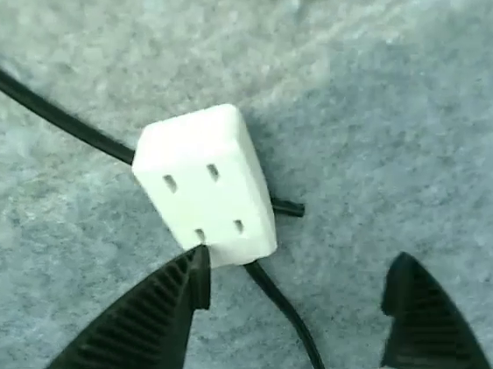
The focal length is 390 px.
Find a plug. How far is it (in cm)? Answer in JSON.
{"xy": [195, 163], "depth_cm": 10.8}
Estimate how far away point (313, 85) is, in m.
0.122
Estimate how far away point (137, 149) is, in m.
0.117
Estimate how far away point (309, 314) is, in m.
0.164
